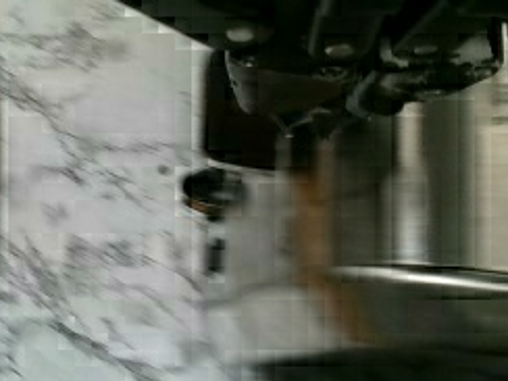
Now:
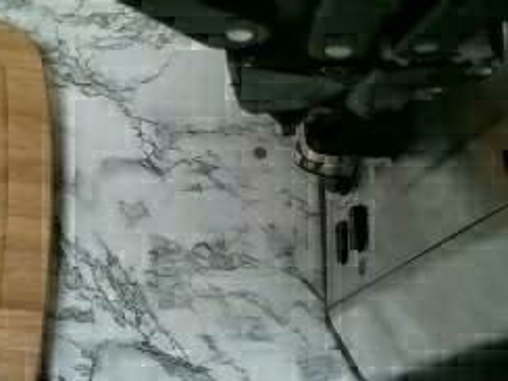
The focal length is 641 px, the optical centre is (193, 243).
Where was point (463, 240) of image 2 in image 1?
[266, 292]
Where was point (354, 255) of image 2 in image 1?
[216, 275]
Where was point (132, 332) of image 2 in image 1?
[47, 312]
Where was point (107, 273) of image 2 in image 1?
[30, 264]
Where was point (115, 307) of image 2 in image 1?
[35, 292]
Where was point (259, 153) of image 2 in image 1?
[162, 170]
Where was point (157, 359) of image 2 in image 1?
[66, 335]
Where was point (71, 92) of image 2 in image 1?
[8, 105]
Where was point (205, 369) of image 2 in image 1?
[104, 346]
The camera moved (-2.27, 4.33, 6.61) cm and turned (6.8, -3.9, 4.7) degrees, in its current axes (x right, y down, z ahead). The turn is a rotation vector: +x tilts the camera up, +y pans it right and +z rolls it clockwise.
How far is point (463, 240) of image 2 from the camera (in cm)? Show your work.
Same point in image 1: (266, 292)
Lens distortion: small
With the camera's turn undone = (266, 292) rotated by (-6.8, 3.9, -4.7) degrees = (319, 362)
Parallax in x = 319 - 463 = -144 px
Pixels from centre = 319 - 193 = 126 px
Depth = (focal length · move right - pixels from centre · move ahead) / parallax = (641 · (-2.27) - 126 · 6.61) / (-144) = (-1455.07 - 832.86) / (-144) = -2287.93 / (-144) = 15.9 cm
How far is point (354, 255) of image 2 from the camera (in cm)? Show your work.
Same point in image 1: (216, 275)
Lens distortion: small
With the camera's turn undone = (216, 275) rotated by (-6.8, 3.9, -4.7) degrees = (266, 349)
Parallax in y = 349 - 255 = 94 px
Pixels from centre = 349 - 243 = 106 px
Depth = (focal length · move down - pixels from centre · move ahead) / parallax = (641 · 4.33 - 106 · 6.61) / 94 = (2775.53 - 700.66) / 94 = 2074.87 / 94 = 22.1 cm
